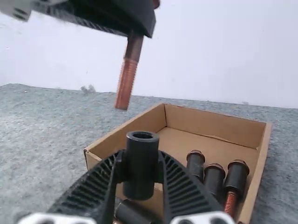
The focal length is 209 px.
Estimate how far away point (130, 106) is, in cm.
43.0
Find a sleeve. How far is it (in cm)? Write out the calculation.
Pixel: (141, 156)
Edges: (139, 199), (143, 131)
Size in the image = √((143 − 139)² + (199 − 131)²) = 68 px
Actual size ≈ 3.8 cm
Distance = focal length × actual size / size in the image = 209 × 3.8 / 68 = 11.7 cm
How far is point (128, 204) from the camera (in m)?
0.184
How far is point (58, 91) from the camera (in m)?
0.544
